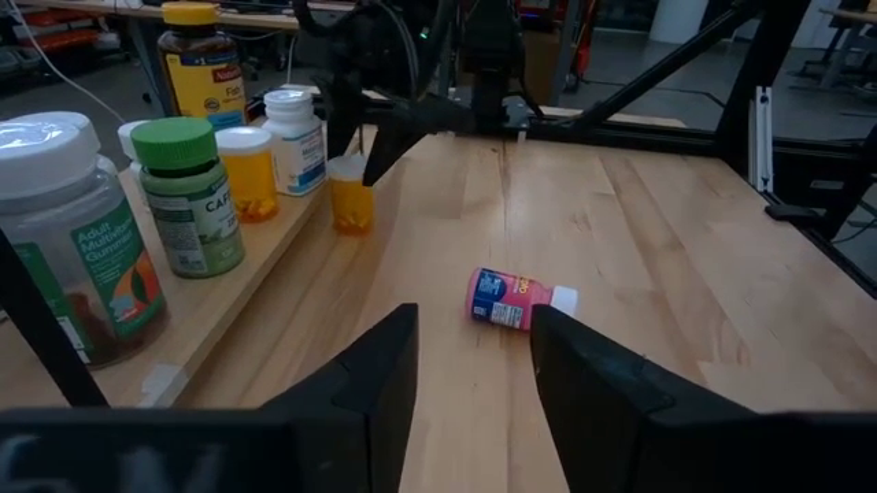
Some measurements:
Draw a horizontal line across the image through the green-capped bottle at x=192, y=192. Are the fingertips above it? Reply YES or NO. NO
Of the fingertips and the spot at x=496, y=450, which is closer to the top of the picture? The fingertips
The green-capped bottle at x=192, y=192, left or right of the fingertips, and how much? 15.8 cm to the left
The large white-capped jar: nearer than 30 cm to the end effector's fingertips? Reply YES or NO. YES
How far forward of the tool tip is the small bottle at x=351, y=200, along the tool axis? About 30.0 cm
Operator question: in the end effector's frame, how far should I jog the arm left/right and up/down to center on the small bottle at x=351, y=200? 9.4 cm to the left, 4.0 cm down
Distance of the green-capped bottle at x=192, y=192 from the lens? About 26.1 cm
